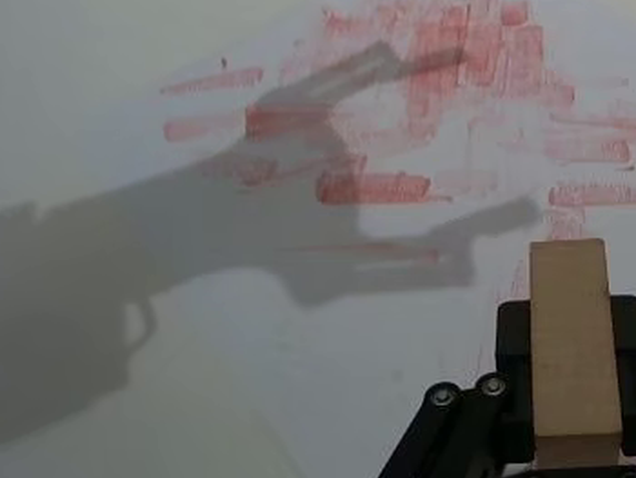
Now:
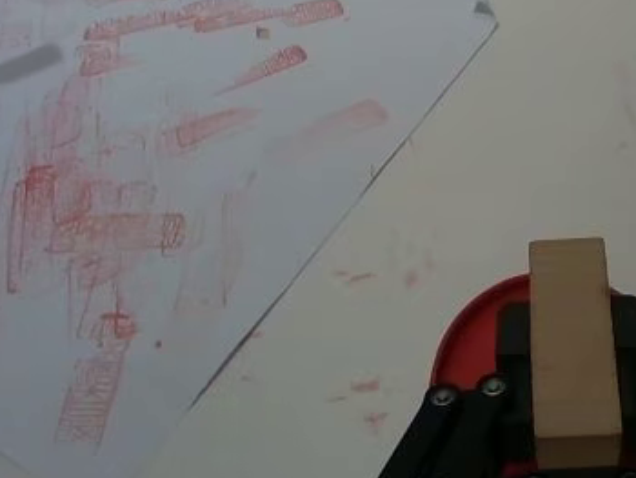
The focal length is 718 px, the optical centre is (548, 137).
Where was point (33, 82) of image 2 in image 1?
[502, 245]
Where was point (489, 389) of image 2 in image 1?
on the gripper
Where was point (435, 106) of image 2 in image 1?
out of view
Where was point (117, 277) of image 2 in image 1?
out of view
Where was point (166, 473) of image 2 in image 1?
out of view
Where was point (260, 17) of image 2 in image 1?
out of view
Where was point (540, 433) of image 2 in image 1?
on the gripper
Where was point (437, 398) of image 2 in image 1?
on the gripper
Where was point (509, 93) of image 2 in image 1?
out of view
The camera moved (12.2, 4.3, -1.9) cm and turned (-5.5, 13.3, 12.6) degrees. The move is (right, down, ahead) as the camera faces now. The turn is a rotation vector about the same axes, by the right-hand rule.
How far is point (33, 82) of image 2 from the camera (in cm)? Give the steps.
Match in image 1: (502, 245)
Lens distortion: too large to triangulate
Depth by eye ≈ 26.0 cm
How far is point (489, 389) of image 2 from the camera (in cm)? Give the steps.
Match in image 1: it moves with the camera, so can't triangulate
Depth by eye ≈ 14.4 cm
